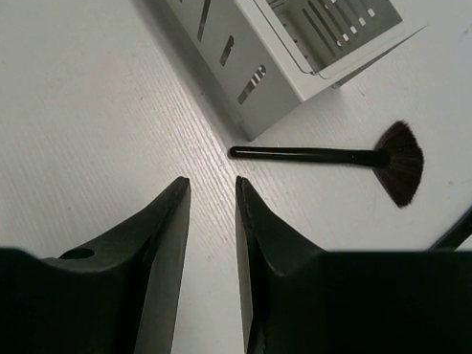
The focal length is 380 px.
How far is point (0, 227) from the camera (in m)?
0.295
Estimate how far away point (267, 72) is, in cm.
23.2
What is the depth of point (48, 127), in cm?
31.4
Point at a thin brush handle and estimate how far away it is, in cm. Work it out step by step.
Position in the image: (377, 159)
Edges: (230, 153), (388, 159)
Size in the image = sqrt((388 - 230)**2 + (159 - 153)**2) = 158 px
True size ~ 15.0 cm
Depth = focal length * true size / size in the image = 380 * 15.0 / 158 = 36.1 cm
